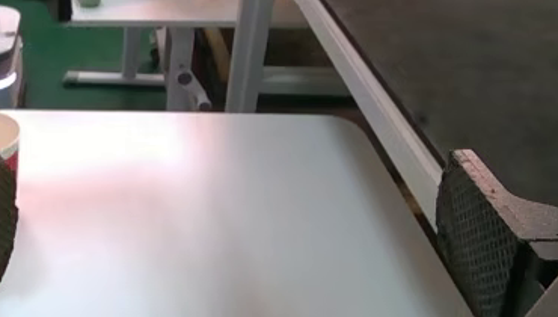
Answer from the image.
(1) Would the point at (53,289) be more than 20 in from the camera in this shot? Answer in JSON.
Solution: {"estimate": true}
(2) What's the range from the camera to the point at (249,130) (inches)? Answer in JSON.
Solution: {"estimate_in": 36.9}
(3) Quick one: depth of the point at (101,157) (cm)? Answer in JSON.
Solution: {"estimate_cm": 84.4}
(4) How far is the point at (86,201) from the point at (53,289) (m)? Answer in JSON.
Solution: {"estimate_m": 0.142}
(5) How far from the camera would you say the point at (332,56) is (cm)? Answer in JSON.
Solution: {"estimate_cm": 77.0}
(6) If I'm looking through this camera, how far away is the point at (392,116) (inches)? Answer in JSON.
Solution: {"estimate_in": 24.5}
